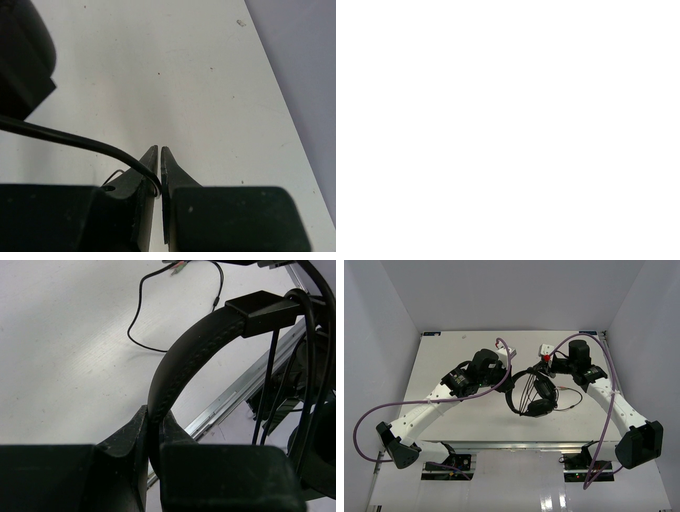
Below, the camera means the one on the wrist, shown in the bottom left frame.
direct distance point column 172, row 347–the table seen at column 68, row 355: 31.9 cm
point column 237, row 290 vs the table seen at column 68, row 355 nearer: The table seen at column 68, row 355
point column 216, row 337 distance from lens: 9.1 cm
point column 23, row 364-point column 155, row 402 closer to camera: Point column 155, row 402
camera-to-point column 48, row 376 distance: 36.0 cm
point column 290, row 298 depth from viewpoint: 9.4 cm
point column 172, row 347 z-depth: 10.8 cm
est. distance point column 237, row 290 to point column 216, row 337: 46.3 cm
